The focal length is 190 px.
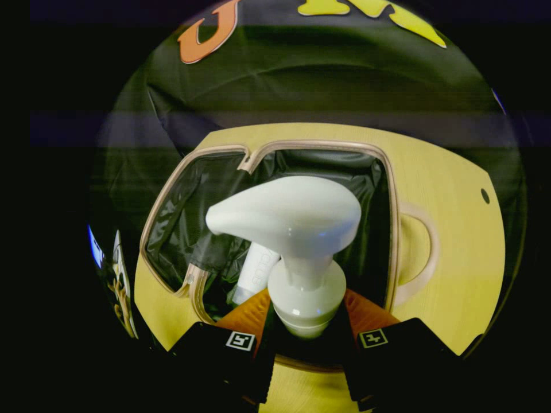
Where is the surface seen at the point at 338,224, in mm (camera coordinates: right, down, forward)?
(23, 7, 65)

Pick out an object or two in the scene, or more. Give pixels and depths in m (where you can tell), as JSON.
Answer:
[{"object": "open suitcase", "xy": [391, 229]}, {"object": "tube", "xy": [256, 269]}, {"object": "white pump bottle", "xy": [294, 240], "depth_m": 0.067}]

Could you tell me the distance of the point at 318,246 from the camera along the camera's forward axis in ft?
0.219

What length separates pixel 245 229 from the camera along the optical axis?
0.242ft

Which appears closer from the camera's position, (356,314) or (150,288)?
(356,314)

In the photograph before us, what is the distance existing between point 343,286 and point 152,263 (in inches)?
14.29

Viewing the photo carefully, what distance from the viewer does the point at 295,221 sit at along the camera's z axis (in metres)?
0.067

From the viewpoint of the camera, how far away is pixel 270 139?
0.440 m

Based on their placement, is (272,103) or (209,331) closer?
(209,331)

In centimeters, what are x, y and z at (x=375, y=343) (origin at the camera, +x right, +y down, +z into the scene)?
(4.1, 6.7, 5.2)

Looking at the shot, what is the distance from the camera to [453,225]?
0.217 m

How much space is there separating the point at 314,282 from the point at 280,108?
1.507ft

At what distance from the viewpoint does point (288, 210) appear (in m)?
0.071

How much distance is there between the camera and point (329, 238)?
0.065m

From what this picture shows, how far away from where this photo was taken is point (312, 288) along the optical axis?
9.0cm

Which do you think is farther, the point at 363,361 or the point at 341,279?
the point at 341,279
